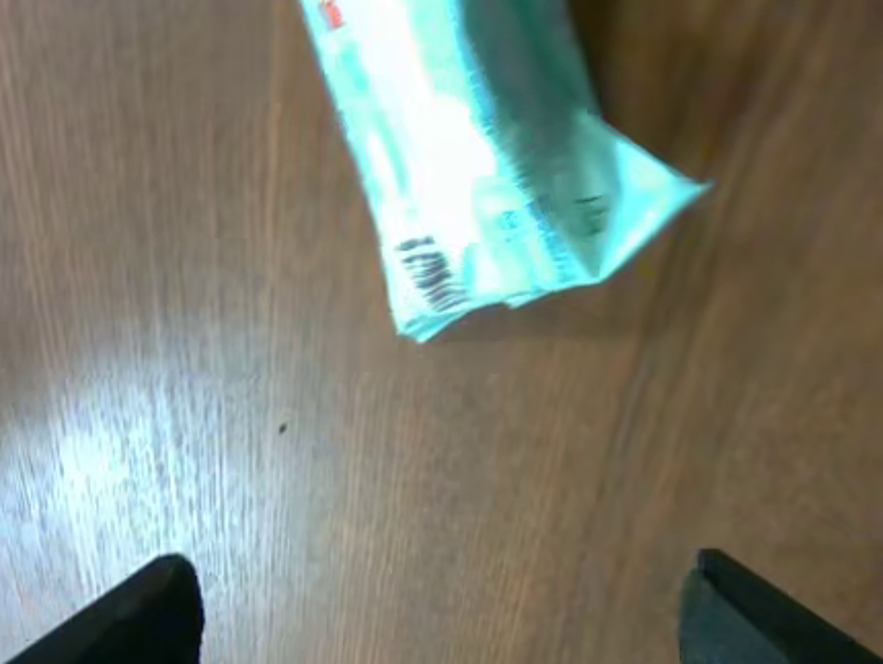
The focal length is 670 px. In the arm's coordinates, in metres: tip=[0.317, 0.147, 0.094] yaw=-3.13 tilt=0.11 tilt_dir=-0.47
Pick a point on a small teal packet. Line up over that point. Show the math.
Small teal packet: at (477, 159)
Going straight down, the gripper lands at: (491, 329)
Offset right in the picture: about -0.002 m
Offset up in the picture: about 0.052 m
Picture right, in the arm's axes = (cos(yaw), sin(yaw)) = (cos(-3.13), sin(-3.13)) = (-1.000, -0.012)
Picture up, in the arm's axes = (-sin(yaw), cos(yaw)) = (0.012, -1.000)
Move = offset right * picture right + offset up * picture up = -0.002 * (-1.000, -0.012) + 0.052 * (0.012, -1.000) = (0.003, -0.052) m
Goal = tip + move = (0.317, 0.147) + (0.003, -0.052) = (0.320, 0.095) m
Distance to move = sqrt(0.003^2 + (-0.052)^2) = 0.052 m
Lined up before moving (within 0.02 m)? 0.052 >= 0.02, so no
